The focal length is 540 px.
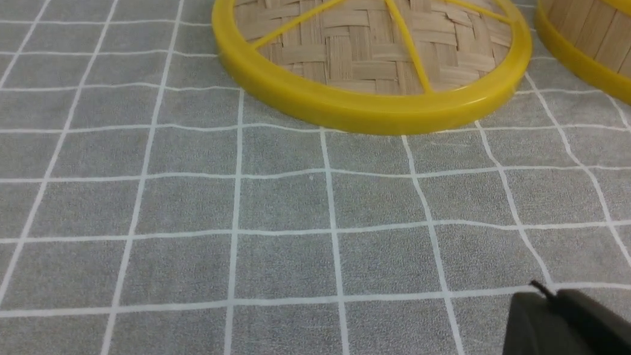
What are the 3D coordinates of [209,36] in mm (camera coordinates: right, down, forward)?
(-73, -98, 385)

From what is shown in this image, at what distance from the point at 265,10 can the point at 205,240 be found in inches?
6.94

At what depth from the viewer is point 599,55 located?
1.173 feet

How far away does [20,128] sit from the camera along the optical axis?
1.012ft

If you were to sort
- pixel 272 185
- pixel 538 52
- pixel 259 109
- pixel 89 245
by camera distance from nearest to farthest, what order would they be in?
pixel 89 245
pixel 272 185
pixel 259 109
pixel 538 52

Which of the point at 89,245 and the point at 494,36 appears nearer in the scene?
the point at 89,245

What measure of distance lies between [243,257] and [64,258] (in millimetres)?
79

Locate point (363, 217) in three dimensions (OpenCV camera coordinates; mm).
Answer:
(24, 20, 275)

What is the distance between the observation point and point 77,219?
0.265m

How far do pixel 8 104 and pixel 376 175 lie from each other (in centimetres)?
21.5

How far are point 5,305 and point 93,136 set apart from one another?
0.351ft

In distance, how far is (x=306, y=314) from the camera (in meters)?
0.234

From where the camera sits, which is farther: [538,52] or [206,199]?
[538,52]

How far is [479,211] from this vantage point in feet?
0.923

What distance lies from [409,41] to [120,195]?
0.624ft

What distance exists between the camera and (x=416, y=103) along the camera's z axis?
0.317 meters

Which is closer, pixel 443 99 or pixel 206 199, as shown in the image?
pixel 206 199

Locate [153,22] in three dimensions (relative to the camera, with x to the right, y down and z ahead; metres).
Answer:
(-0.114, -0.109, 0.393)

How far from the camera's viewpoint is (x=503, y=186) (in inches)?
11.63

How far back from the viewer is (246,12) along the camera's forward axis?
368 millimetres

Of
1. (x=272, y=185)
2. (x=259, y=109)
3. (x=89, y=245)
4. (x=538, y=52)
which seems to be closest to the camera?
(x=89, y=245)

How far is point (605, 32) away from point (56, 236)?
0.341 metres

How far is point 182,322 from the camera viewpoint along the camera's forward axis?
22.9 centimetres
